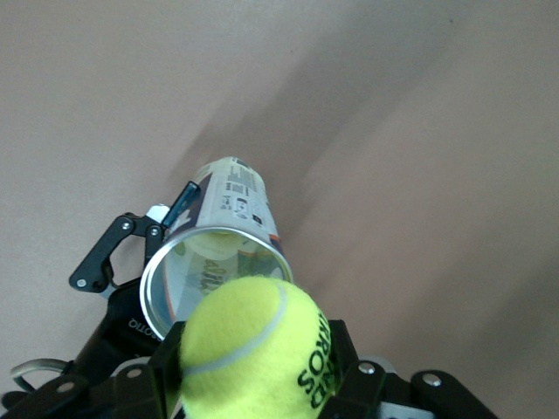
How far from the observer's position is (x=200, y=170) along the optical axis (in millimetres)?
341

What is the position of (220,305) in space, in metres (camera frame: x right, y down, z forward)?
(-0.026, 0.040, 0.142)

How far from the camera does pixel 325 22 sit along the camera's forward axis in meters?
0.323

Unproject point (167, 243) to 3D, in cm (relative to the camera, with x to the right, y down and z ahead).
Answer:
(-5.7, 1.7, 16.9)

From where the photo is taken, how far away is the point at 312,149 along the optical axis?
0.363 m

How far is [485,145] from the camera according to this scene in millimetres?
391

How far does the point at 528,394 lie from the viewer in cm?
53.7

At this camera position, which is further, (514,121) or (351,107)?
(514,121)

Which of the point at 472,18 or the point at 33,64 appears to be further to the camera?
the point at 472,18

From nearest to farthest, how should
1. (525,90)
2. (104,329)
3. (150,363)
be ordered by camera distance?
(150,363), (104,329), (525,90)

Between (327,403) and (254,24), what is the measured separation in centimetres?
32.2

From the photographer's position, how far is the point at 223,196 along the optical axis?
8.12 inches

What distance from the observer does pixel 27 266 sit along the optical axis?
35.4 cm

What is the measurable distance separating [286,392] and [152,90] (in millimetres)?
296

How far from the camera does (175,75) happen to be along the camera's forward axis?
1.047 ft

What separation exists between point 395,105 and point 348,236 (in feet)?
0.516

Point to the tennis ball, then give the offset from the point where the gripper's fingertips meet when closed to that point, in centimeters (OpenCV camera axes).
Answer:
(254, 349), offset (0.1, -0.8, -3.7)

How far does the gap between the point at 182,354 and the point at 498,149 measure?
0.414 m
